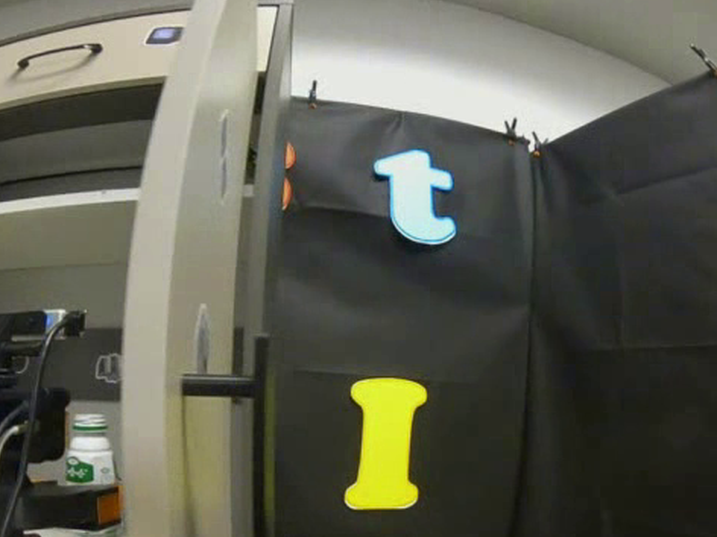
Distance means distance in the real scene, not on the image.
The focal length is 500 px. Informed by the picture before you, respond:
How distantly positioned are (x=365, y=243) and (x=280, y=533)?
2.397 ft

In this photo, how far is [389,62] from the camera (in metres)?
1.412

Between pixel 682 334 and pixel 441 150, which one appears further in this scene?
pixel 441 150

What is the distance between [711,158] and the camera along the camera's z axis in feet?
2.556

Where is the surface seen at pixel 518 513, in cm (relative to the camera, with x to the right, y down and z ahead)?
(38.5, 61.7, 94.7)

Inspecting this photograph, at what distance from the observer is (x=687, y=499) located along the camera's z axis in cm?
63.2

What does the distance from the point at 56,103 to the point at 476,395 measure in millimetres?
995

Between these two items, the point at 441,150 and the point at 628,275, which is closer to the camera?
the point at 628,275

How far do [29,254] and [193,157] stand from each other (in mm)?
556

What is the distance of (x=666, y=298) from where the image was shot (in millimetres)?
825

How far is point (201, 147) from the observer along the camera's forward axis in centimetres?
20.0

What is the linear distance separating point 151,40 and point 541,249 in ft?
3.290

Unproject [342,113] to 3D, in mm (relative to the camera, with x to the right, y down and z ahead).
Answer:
(-35, -460, 1202)

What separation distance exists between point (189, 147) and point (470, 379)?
975 mm

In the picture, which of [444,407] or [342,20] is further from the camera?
[342,20]

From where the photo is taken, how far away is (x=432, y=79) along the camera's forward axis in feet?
4.652

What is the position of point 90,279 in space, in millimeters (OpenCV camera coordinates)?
(-412, -1, 681)

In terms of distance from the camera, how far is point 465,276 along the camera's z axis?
43.77 inches

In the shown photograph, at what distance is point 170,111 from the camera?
17.3 cm

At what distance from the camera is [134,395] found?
14.0 cm

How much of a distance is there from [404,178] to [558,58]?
1144mm

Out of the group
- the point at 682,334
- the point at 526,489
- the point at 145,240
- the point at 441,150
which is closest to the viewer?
the point at 145,240

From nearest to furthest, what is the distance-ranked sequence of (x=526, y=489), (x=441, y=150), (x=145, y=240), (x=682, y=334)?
1. (x=145, y=240)
2. (x=682, y=334)
3. (x=526, y=489)
4. (x=441, y=150)
